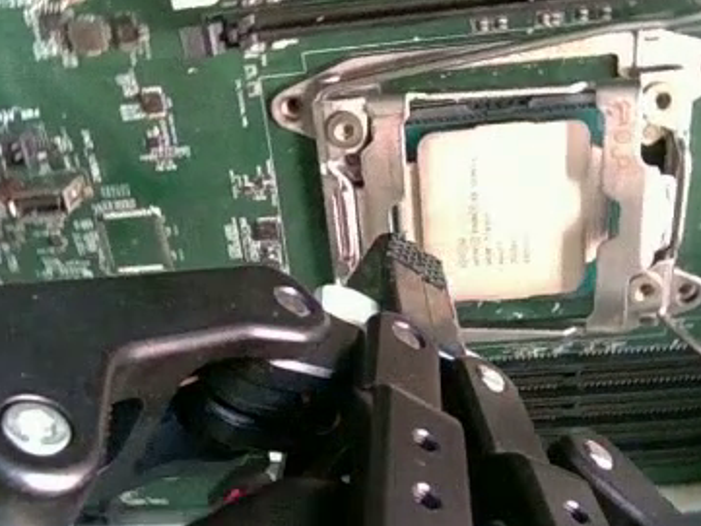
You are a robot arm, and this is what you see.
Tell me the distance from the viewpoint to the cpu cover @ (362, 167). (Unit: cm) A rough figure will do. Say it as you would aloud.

Eighteen centimetres.

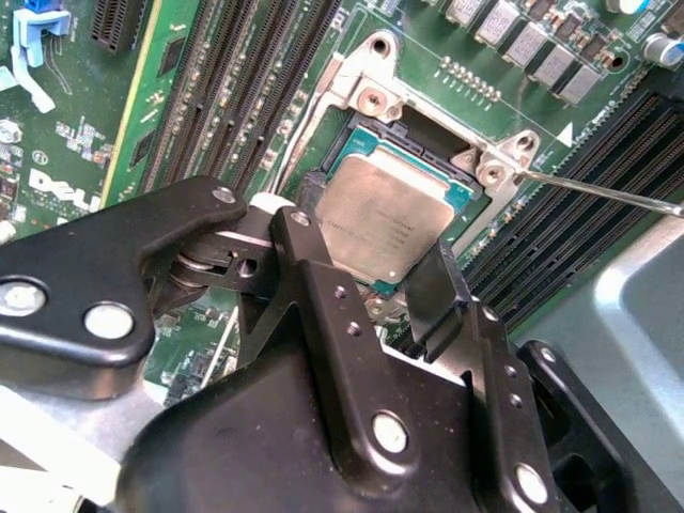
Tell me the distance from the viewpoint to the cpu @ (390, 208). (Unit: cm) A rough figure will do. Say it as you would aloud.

Fourteen centimetres.

